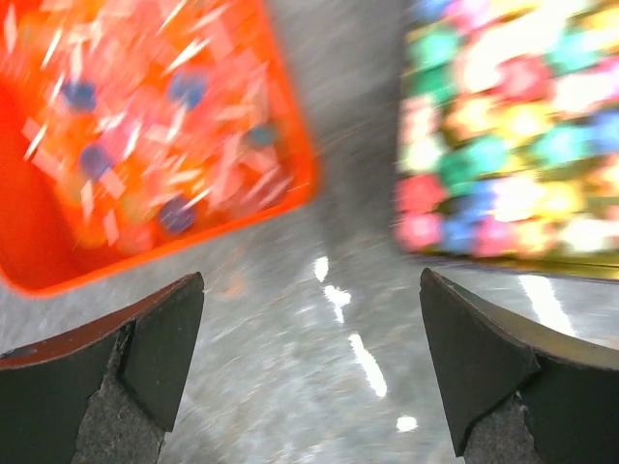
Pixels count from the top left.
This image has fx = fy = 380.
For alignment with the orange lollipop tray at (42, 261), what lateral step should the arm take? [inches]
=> Close to 6.8 in to the left.
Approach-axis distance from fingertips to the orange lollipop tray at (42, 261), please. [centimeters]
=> It's 5.9 cm.
